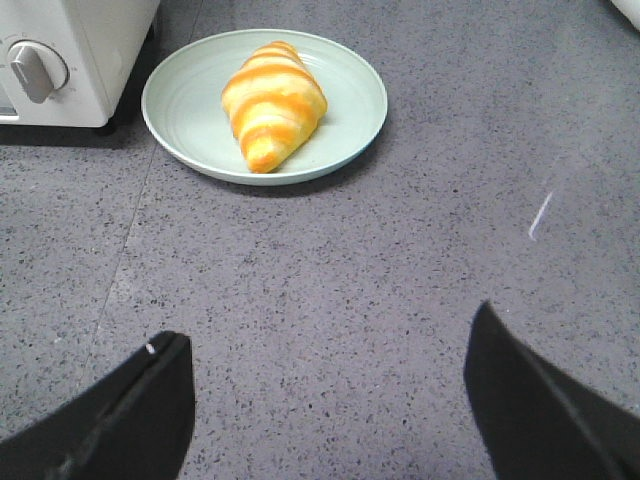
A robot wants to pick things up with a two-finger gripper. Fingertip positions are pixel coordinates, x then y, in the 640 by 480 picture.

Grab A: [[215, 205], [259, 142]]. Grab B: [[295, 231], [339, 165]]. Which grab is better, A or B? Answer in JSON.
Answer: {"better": "A", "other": "slips"}

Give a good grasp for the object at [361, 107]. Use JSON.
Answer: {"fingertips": [[201, 202], [247, 128]]}

